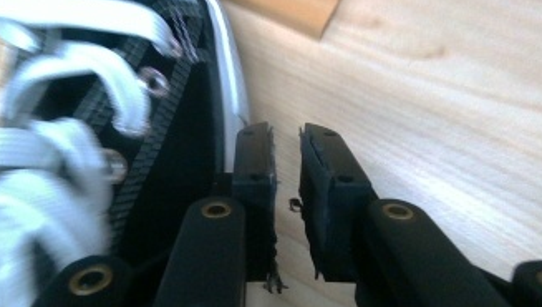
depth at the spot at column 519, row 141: 0.161m.
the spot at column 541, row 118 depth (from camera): 0.165m.
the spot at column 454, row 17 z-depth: 0.181m.
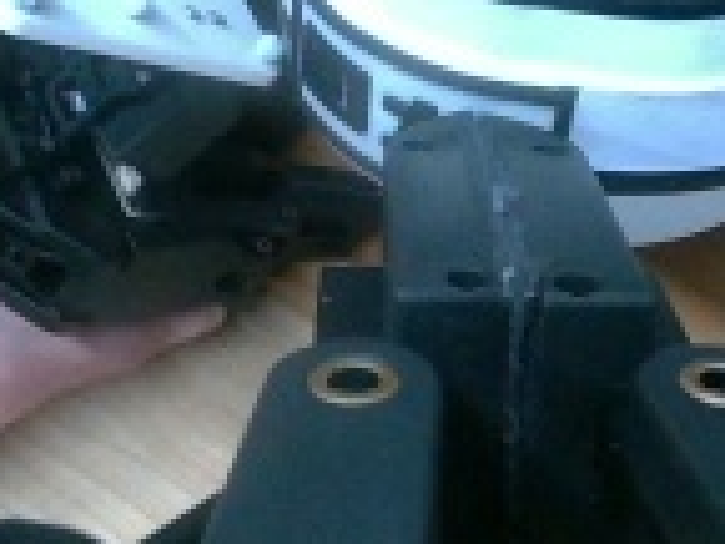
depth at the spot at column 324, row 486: 0.065m.
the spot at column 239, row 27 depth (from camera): 0.251m.
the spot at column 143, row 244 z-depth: 0.267m.
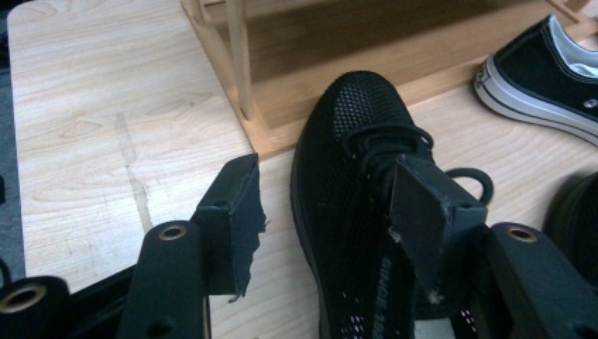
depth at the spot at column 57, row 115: 0.266m.
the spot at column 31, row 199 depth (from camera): 0.229m.
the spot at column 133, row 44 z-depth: 0.314m.
